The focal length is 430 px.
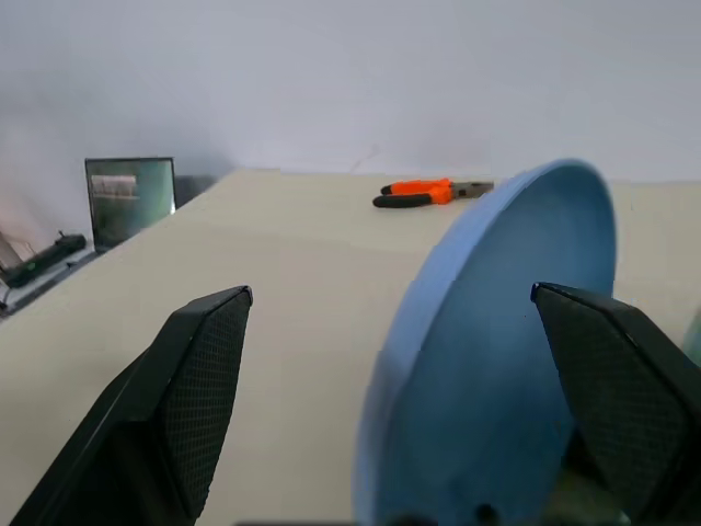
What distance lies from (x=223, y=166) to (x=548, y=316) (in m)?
0.81

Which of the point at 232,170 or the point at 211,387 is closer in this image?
the point at 211,387

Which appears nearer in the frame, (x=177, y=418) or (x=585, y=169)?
(x=177, y=418)

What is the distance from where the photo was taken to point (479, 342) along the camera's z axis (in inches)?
4.73

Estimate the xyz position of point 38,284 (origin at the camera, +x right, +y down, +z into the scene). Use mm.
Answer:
(-663, 44, 922)

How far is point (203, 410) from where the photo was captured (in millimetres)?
74

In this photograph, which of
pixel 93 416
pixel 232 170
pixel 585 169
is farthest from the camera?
pixel 232 170

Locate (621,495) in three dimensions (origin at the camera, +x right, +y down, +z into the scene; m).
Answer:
(0.046, 0.038, 0.071)

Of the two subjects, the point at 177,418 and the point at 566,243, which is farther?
the point at 566,243

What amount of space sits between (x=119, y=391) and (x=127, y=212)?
0.95m

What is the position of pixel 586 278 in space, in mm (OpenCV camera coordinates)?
(93, 6, 167)

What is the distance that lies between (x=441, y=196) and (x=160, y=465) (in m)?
0.51

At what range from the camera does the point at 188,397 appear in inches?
2.71

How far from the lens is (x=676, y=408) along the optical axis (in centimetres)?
6.2

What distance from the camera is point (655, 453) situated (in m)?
0.06

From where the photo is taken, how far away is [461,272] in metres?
0.10

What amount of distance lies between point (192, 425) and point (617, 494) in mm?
72

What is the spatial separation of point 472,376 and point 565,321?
38mm

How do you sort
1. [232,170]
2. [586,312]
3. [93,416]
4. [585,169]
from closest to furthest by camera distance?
[93,416] → [586,312] → [585,169] → [232,170]

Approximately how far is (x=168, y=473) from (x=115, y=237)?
1.00m

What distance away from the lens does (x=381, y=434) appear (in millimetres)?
97

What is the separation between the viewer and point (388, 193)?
23.40 inches

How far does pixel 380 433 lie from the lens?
0.319 ft
